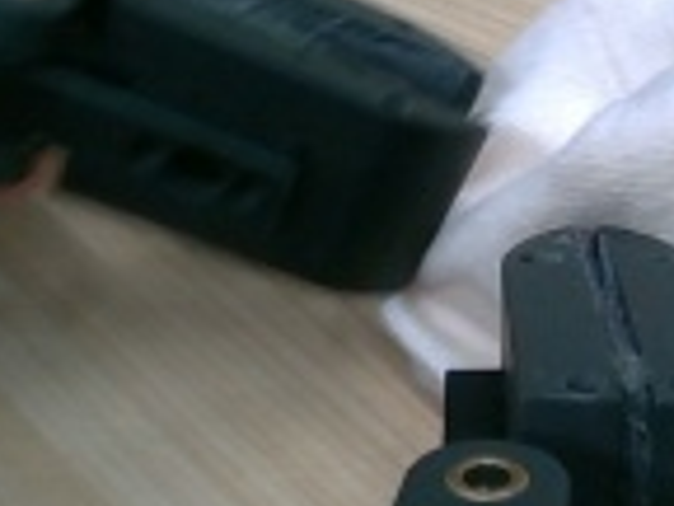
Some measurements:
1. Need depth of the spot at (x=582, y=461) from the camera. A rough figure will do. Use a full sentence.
The distance from the camera to the spot at (x=582, y=461) comes out to 7 cm.
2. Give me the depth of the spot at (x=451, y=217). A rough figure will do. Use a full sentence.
The range from the camera to the spot at (x=451, y=217) is 10 cm.
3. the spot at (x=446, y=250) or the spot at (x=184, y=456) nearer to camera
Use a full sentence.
Of the two, the spot at (x=446, y=250) and the spot at (x=184, y=456), the one nearest the camera is the spot at (x=446, y=250).
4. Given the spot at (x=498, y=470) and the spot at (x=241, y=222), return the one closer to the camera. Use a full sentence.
Of the two, the spot at (x=498, y=470) and the spot at (x=241, y=222), the one nearest the camera is the spot at (x=498, y=470).
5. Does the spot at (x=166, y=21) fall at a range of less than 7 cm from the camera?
No.
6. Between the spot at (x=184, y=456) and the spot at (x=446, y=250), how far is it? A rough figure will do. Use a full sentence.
A string stretched from the spot at (x=446, y=250) to the spot at (x=184, y=456) would measure 5 cm.
